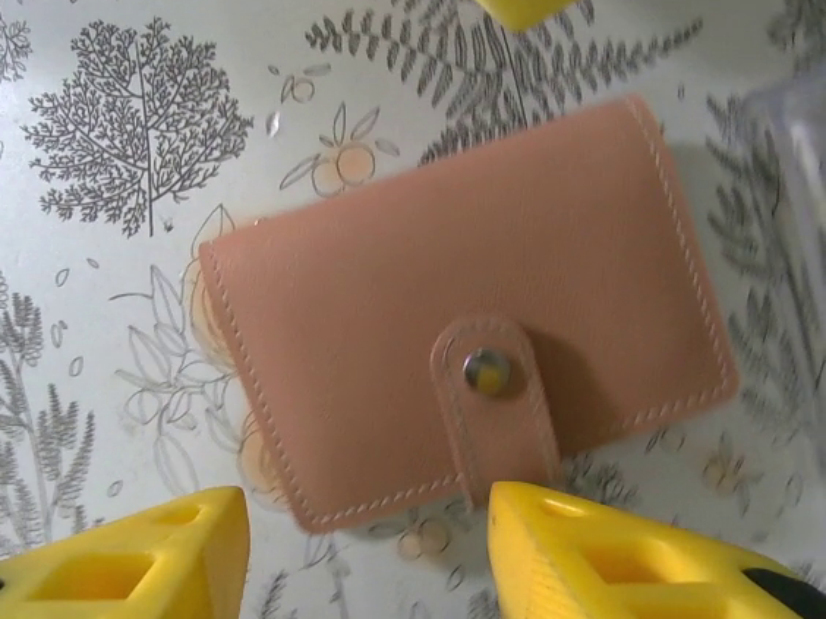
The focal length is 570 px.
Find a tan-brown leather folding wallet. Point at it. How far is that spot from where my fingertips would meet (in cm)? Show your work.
Where the fingertips would meet: at (368, 511), depth ≈ 9.3 cm
Tan-brown leather folding wallet: at (538, 250), depth ≈ 12.2 cm
Forward = object depth - fingertip depth = 12.2 - 9.3 = 2.9 cm
Right of the fingertips ≈ 3.7 cm
Down from the fingertips ≈ -4.5 cm
Straight-line distance = √(forward² + right² + down²) = √(2.9² + 3.7² + (-4.5)²) = 6.5 cm
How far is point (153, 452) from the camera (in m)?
0.153
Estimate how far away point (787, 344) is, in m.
0.139
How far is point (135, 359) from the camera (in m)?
0.154
